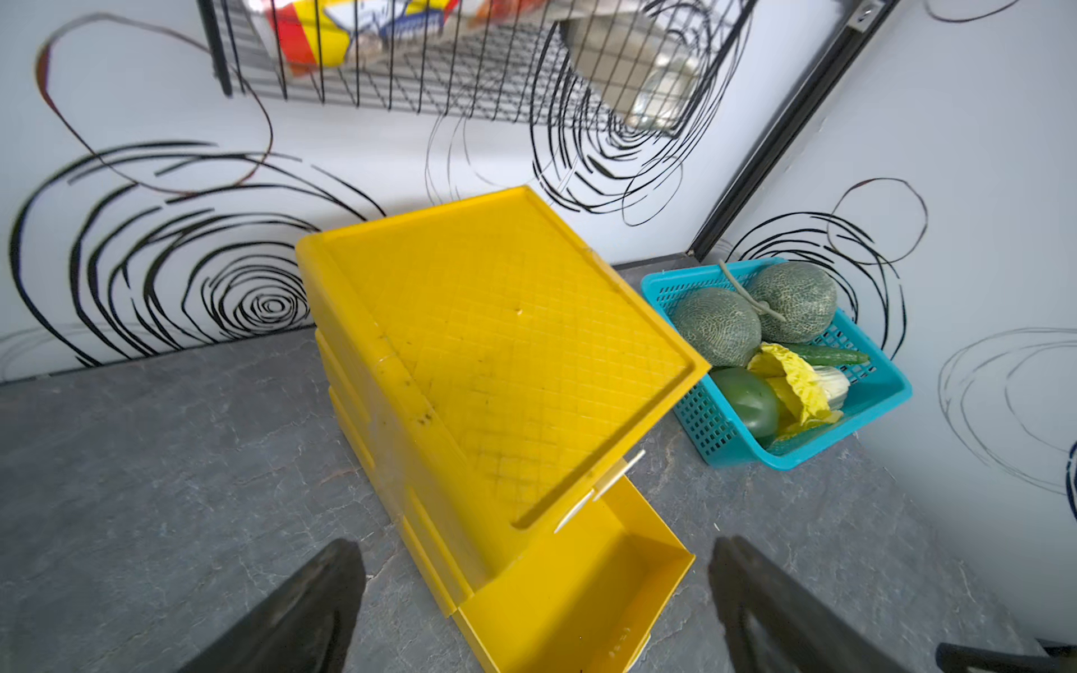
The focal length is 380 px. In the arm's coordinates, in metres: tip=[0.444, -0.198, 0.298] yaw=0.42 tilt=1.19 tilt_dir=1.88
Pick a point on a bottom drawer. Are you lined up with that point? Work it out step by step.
Bottom drawer: pixel (570, 611)
Spot straight below the gripper: (437, 641)
Gap right in the image: about 0.116 m
Gap up in the image: about 0.023 m
Image right, in the arm's axes = (cos(yaw), sin(yaw)) = (cos(0.42), sin(0.42)) = (0.913, 0.408)
Image up, in the arm's axes = (-sin(yaw), cos(yaw)) = (-0.408, 0.913)
Move = gap right * image right + gap up * image up = 0.116 * (0.913, 0.408) + 0.023 * (-0.408, 0.913) = (0.097, 0.068) m
New position = tip + move = (0.444, -0.198) + (0.097, 0.068) = (0.541, -0.130) m
Length of the move = sqrt(0.097^2 + 0.068^2) = 0.118 m
Lined up (within 0.02 m)? 0.118 >= 0.02, so no
